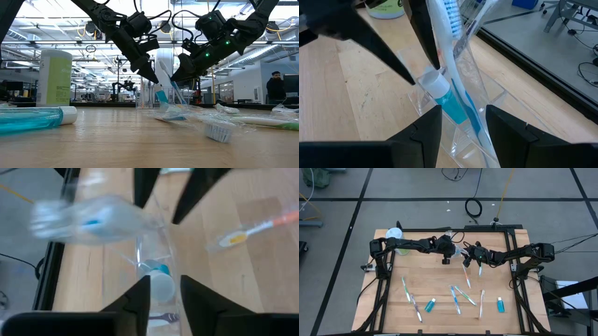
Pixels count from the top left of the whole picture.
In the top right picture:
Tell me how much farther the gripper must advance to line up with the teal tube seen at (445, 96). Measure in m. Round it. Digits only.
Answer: 0.05
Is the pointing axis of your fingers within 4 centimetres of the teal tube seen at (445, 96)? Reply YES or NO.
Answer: YES.
